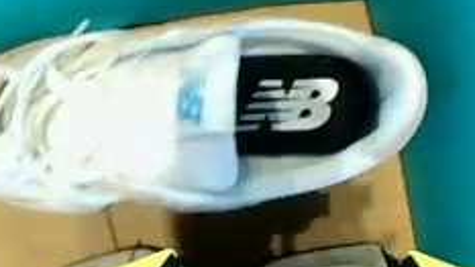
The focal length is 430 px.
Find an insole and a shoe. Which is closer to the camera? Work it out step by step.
Insole: pixel (302, 102), depth ≈ 24.5 cm
Shoe: pixel (194, 119), depth ≈ 16.0 cm
Compare the depths: 16.0 < 24.5
Closer: shoe
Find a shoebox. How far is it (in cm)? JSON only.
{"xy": [5, 245], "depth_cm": 24.0}
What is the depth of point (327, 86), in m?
0.25
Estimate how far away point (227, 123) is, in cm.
15.9
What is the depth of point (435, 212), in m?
0.26
